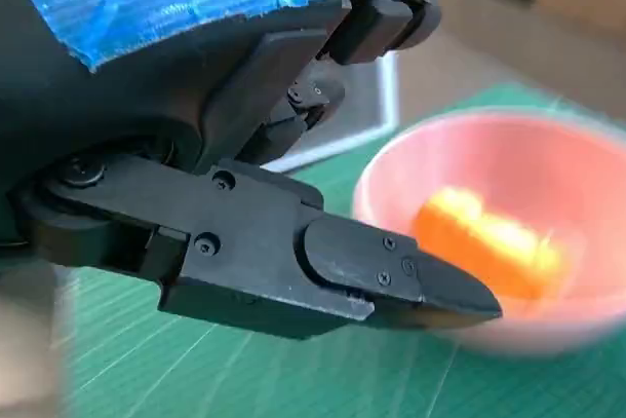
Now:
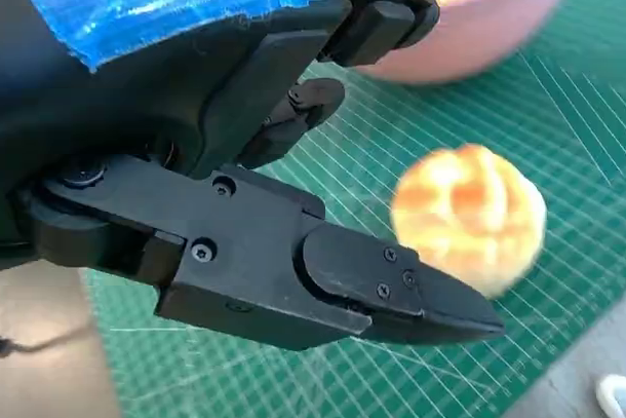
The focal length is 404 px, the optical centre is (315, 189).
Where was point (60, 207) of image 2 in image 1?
on the gripper
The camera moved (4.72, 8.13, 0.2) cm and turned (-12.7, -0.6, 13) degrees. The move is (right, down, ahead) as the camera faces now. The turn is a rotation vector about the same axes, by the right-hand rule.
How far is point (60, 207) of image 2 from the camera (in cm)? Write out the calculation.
Same point in image 1: it moves with the camera, so can't triangulate
Estimated depth ≈ 6.0 cm
